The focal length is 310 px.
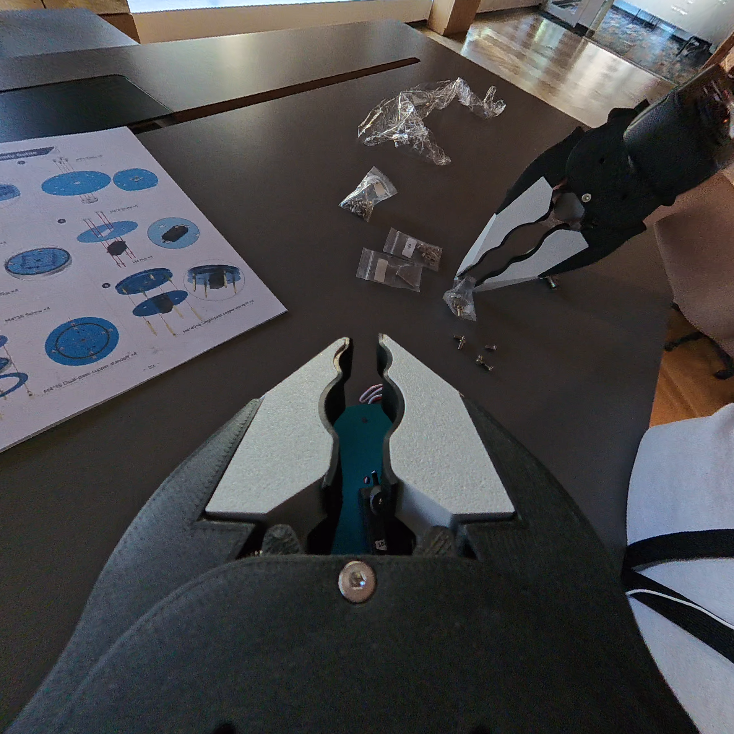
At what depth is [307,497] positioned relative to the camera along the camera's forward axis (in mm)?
68

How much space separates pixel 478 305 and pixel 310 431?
275mm

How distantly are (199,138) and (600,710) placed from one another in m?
0.479

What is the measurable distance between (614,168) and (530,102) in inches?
23.66

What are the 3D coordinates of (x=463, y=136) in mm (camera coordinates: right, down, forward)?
(154, -368, 491)

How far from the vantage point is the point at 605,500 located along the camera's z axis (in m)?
0.239

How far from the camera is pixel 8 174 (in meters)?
0.261

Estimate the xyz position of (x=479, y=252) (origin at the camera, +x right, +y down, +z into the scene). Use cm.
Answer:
(10.4, -10.5, 28.2)

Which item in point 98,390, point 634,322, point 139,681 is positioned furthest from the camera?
point 634,322

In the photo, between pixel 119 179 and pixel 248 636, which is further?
pixel 119 179

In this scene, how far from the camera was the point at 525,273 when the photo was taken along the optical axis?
27.3 centimetres

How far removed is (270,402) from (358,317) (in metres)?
0.187

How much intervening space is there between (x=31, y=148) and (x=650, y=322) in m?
0.662

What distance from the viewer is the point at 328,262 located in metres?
0.295

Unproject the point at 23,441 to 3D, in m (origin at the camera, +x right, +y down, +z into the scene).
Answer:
(-0.195, 0.042, 0.175)

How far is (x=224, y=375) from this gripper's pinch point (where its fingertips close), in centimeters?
12.2

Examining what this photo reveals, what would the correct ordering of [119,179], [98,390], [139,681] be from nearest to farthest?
[139,681], [98,390], [119,179]

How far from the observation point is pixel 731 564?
6.96 inches

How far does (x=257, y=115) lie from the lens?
15.43 inches

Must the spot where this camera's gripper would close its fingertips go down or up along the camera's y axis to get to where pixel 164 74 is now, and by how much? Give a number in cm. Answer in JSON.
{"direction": "up", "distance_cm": 35.8}

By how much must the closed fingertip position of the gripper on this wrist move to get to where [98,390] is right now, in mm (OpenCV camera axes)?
(-170, 29, 43)

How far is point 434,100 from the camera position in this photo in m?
0.506

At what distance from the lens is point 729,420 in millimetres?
239

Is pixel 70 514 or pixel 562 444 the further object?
pixel 562 444

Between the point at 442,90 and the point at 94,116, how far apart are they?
513 mm

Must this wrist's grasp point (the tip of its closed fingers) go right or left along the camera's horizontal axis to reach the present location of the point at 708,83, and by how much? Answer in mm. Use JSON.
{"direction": "right", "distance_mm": 147}

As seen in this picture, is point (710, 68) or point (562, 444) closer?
point (710, 68)
